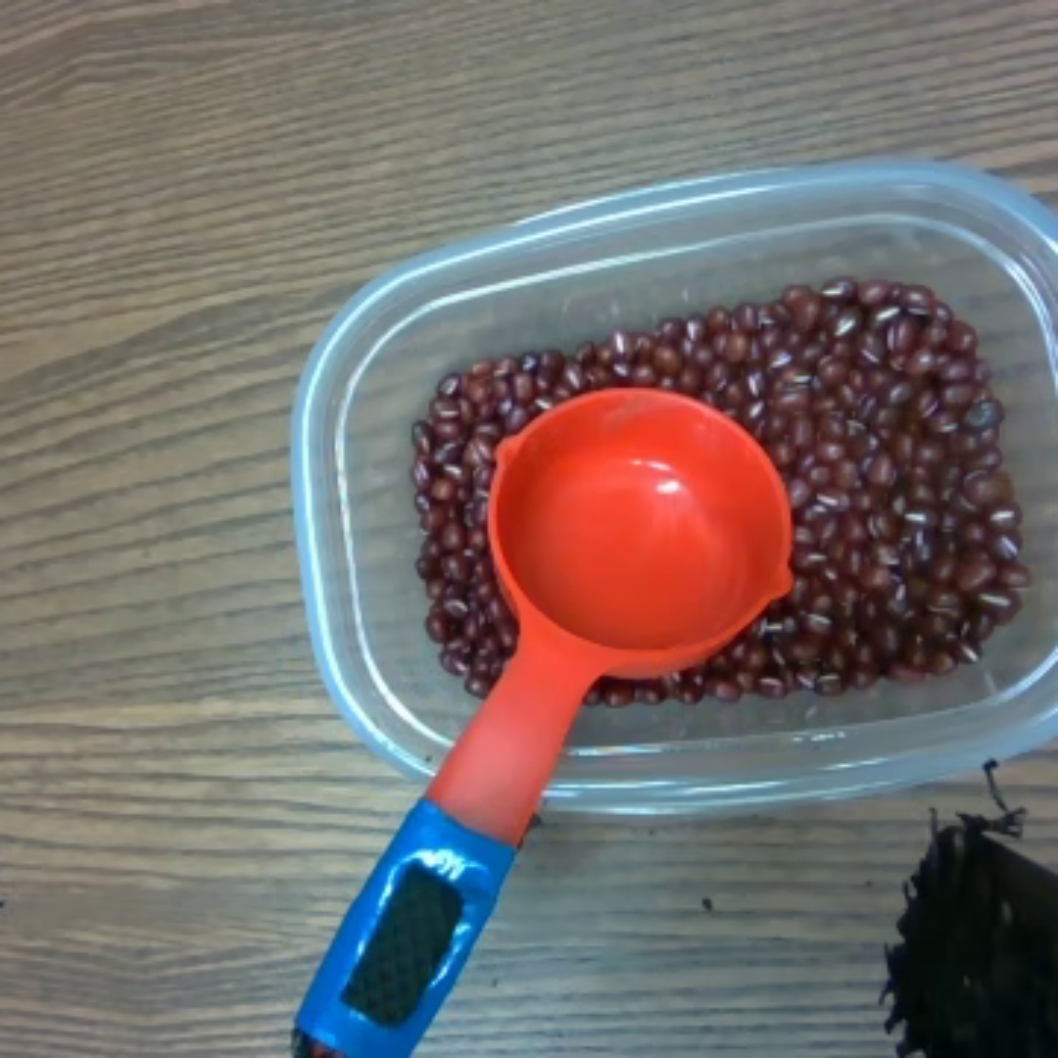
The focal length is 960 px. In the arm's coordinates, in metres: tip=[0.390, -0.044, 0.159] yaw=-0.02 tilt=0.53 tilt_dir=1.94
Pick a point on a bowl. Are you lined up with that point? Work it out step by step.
Bowl: pixel (630, 260)
Where the gripper would land: (563, 731)
Gap right in the picture ≈ 0.013 m
Gap up in the picture ≈ 0.095 m
Picture right, in the arm's axes = (cos(yaw), sin(yaw)) = (cos(-0.02), sin(-0.02)) = (1.000, -0.020)
Picture up, in the arm's axes = (-sin(yaw), cos(yaw)) = (0.020, 1.000)
Move = gap right × picture right + gap up × picture up = 0.013 × (1.000, -0.020) + 0.095 × (0.020, 1.000) = (0.015, 0.095) m
Goal = tip + move = (0.390, -0.044) + (0.015, 0.095) = (0.405, 0.051) m
Distance to move = √(0.015² + 0.095²) = 0.096 m
Lined up (within 0.02 m)? 0.096 ≥ 0.02, so no
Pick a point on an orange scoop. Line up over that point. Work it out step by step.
Orange scoop: pixel (636, 489)
Where the gripper would land: (563, 731)
Gap right in the picture ≈ 0.013 m
Gap up in the picture ≈ 0.050 m
Picture right, in the arm's axes = (cos(yaw), sin(yaw)) = (cos(-0.02), sin(-0.02)) = (1.000, -0.020)
Picture up, in the arm's axes = (-sin(yaw), cos(yaw)) = (0.020, 1.000)
Move = gap right × picture right + gap up × picture up = 0.013 × (1.000, -0.020) + 0.050 × (0.020, 1.000) = (0.014, 0.050) m
Goal = tip + move = (0.390, -0.044) + (0.014, 0.050) = (0.404, 0.006) m
Distance to move = √(0.014² + 0.050²) = 0.052 m
Lined up before the move (within 0.02 m)? 0.052 ≥ 0.02, so no
